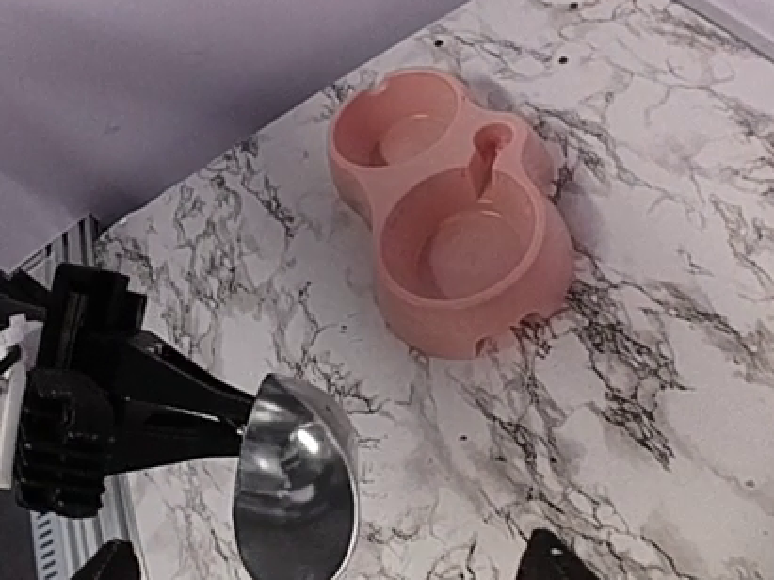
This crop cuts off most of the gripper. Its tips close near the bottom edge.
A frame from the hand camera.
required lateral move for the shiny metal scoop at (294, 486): left
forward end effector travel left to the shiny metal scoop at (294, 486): 11.4 centimeters
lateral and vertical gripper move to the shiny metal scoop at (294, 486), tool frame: left: 1.1 centimeters, down: 10.2 centimeters
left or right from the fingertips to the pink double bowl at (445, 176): right
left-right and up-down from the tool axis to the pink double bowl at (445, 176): right: 10.1 centimeters, down: 8.9 centimeters
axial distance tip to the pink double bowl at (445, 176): 42.9 centimeters
